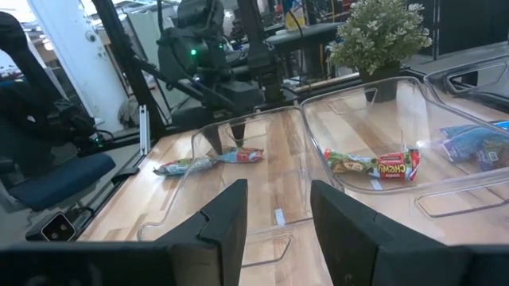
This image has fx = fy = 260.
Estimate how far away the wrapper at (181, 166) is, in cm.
54.2
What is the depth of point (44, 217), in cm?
38.1
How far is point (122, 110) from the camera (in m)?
4.165
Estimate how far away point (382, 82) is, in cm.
56.7
